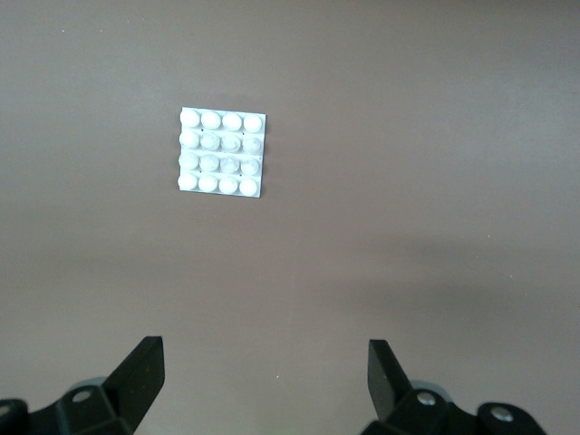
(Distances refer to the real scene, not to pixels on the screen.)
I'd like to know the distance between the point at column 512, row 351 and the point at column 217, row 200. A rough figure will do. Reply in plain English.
The distance separating the point at column 512, row 351 and the point at column 217, row 200 is roughly 560mm.
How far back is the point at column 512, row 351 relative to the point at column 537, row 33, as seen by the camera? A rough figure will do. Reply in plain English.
The camera's distance to the point at column 512, row 351 is greater than its distance to the point at column 537, row 33 by 92mm.
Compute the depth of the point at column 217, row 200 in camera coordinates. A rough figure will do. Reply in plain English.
The point at column 217, row 200 appears at a camera distance of 565mm.
